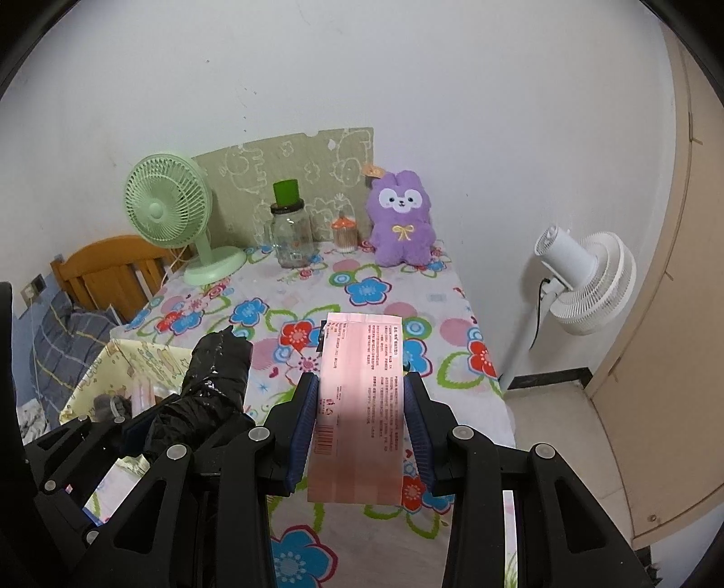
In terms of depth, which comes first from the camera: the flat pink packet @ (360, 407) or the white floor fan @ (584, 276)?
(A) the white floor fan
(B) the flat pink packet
B
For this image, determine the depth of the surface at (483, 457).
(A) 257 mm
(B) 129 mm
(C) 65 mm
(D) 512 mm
C
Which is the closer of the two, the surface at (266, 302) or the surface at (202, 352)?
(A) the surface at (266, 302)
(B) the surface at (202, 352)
B
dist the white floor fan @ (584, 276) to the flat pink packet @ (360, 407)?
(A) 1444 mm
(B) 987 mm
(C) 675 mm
C
